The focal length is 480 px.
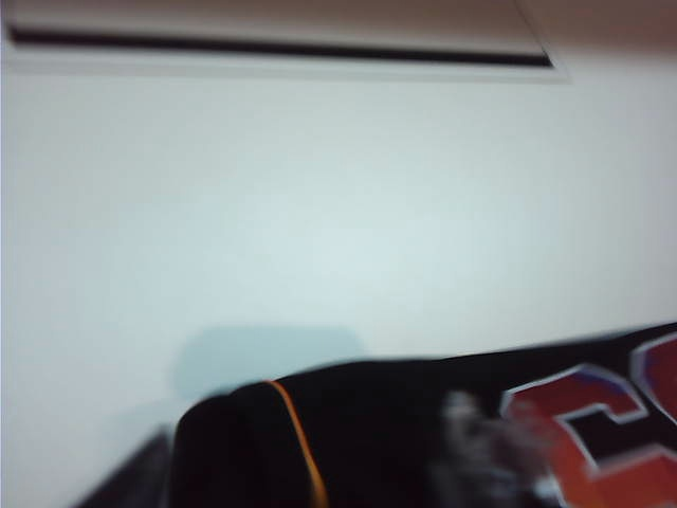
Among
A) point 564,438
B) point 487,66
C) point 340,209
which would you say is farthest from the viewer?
point 487,66

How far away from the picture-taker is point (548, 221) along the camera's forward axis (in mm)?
309

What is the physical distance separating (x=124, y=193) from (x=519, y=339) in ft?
0.712

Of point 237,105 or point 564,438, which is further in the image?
point 237,105

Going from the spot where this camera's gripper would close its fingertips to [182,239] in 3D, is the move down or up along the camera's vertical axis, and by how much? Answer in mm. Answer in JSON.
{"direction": "up", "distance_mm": 45}

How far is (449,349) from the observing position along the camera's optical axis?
0.245 meters

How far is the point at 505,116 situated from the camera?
34.6 centimetres

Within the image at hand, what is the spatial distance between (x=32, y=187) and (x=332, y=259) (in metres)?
0.145

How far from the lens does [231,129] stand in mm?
271

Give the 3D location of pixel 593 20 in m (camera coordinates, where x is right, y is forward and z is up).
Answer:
(0.231, 0.451, 0.220)

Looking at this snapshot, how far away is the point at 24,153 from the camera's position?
23.0cm

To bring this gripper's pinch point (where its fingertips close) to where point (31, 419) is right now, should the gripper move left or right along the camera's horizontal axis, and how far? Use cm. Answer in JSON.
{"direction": "left", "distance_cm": 11.1}

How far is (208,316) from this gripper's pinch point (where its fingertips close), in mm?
136

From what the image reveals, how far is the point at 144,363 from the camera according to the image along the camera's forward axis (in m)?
0.203

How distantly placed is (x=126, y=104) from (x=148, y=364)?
14.3 centimetres

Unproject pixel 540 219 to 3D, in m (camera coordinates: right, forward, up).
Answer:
(0.123, 0.307, 0.023)

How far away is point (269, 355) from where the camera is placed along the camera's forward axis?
21.9 centimetres

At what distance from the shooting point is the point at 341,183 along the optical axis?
0.276 m

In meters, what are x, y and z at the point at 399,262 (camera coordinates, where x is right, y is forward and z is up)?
(0.028, 0.262, -0.004)

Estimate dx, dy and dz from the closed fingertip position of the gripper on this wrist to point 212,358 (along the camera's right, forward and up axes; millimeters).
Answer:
(-50, 116, -7)

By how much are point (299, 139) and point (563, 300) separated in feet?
0.592

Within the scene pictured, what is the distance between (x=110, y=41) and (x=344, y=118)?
140 mm

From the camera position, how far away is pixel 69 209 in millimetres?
224

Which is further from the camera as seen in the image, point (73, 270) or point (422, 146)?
point (422, 146)

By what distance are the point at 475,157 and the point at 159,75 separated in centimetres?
20.0

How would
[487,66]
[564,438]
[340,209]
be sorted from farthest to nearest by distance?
[487,66], [340,209], [564,438]
